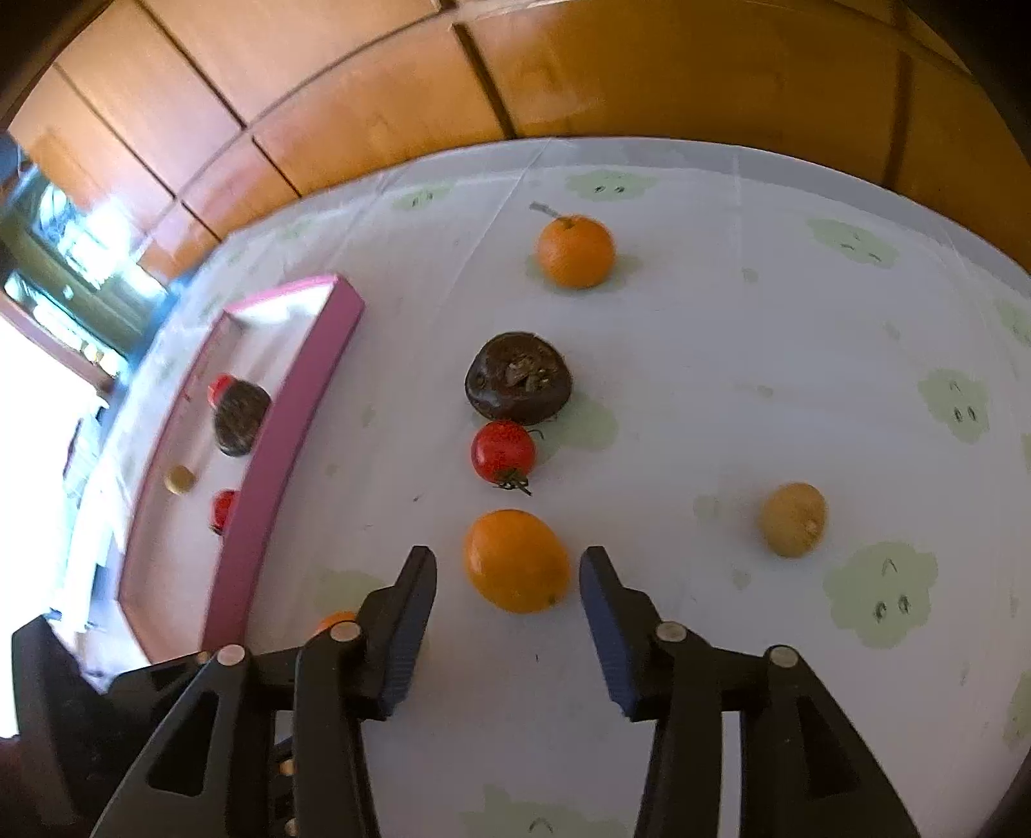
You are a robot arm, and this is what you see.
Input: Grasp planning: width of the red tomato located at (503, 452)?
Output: Roughly 2.6 centimeters
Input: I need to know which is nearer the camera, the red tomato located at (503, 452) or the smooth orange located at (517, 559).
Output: The smooth orange
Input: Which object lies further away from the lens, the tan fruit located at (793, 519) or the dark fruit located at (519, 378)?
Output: The dark fruit
